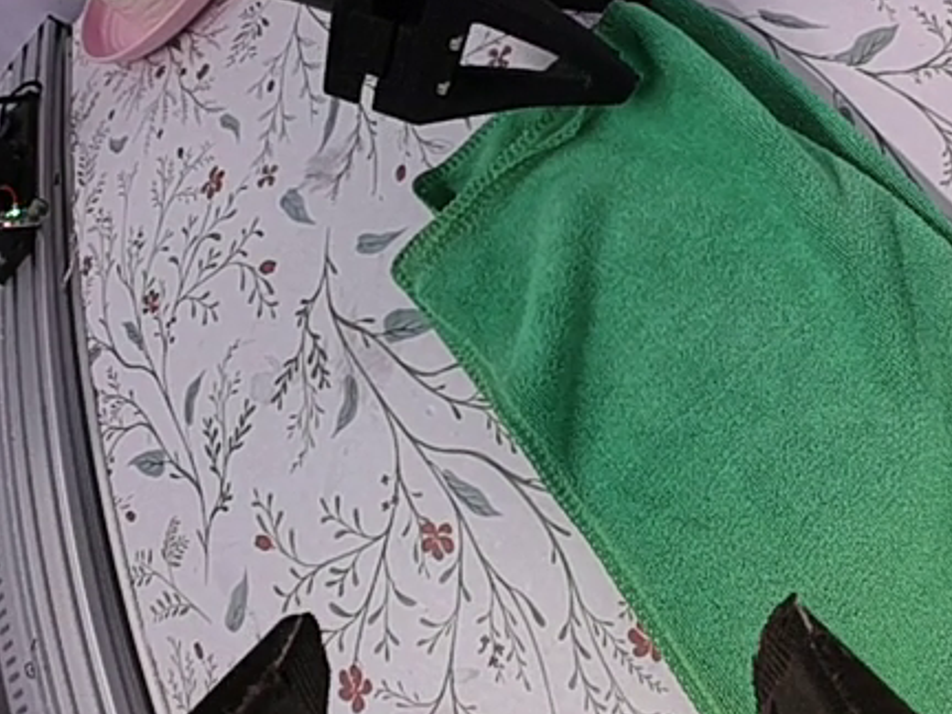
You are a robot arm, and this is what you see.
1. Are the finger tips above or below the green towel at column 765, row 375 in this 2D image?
Below.
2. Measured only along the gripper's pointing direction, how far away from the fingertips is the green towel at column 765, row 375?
~130 mm.
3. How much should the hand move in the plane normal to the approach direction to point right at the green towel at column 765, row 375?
Right: 74 mm, then down: 42 mm.
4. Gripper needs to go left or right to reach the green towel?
Right.
